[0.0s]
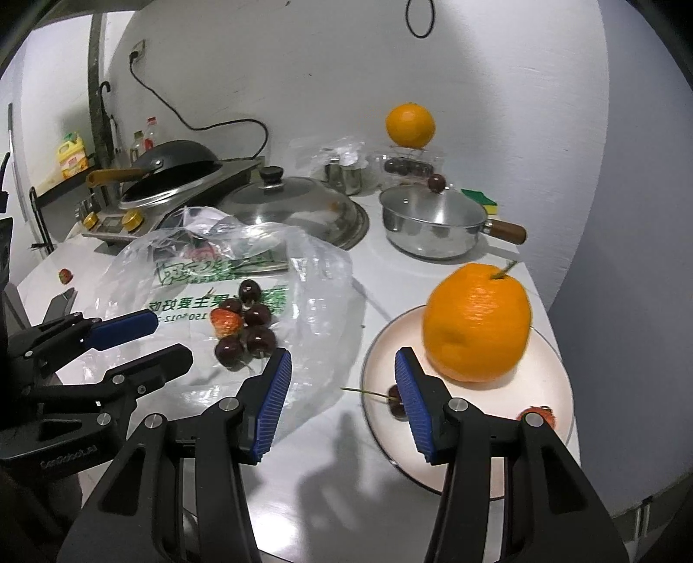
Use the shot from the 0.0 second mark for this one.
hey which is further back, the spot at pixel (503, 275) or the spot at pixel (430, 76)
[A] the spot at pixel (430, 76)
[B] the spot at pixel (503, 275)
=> A
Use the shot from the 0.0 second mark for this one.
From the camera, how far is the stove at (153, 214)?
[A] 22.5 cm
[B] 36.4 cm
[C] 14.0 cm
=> B
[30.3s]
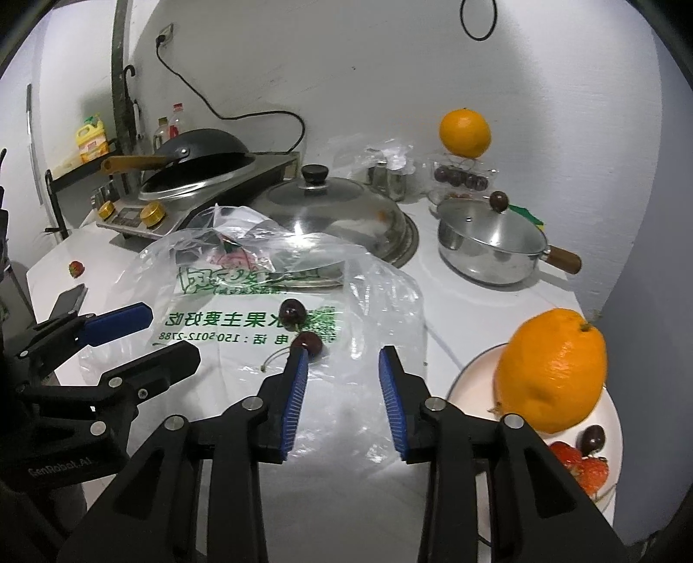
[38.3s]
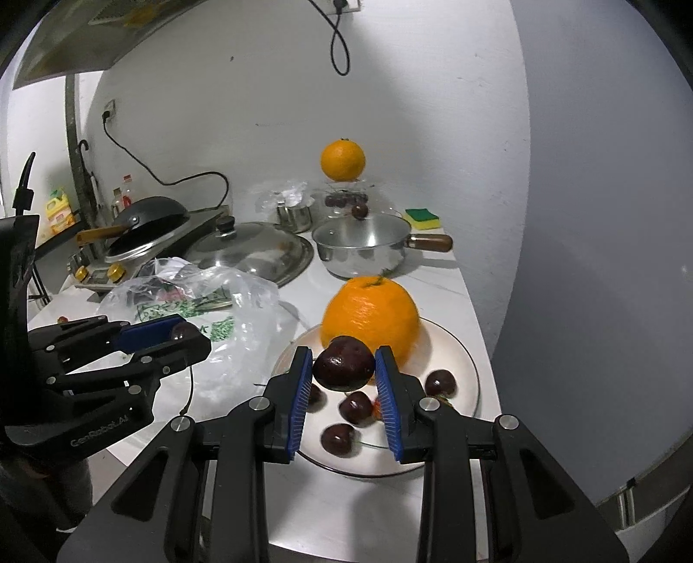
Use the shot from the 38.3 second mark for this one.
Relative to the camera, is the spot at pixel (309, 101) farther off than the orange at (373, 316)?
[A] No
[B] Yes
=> B
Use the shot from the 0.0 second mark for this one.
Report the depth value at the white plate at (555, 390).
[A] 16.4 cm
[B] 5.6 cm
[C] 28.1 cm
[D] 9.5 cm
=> A
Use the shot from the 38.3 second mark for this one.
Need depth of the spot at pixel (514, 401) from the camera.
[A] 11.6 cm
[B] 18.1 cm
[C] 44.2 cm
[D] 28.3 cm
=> C
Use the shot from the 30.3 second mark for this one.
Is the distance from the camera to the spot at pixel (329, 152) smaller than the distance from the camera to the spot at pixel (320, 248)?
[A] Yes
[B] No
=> B
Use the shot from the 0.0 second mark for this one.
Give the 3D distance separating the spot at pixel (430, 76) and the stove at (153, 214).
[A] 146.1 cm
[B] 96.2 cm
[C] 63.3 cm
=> C
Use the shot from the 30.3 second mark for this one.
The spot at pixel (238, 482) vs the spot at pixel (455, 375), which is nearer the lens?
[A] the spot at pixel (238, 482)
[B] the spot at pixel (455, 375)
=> A
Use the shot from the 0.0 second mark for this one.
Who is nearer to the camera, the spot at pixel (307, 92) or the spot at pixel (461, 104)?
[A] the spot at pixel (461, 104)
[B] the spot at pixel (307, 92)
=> A
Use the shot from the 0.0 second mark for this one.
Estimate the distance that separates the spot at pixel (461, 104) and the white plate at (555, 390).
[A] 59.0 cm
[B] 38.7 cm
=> A
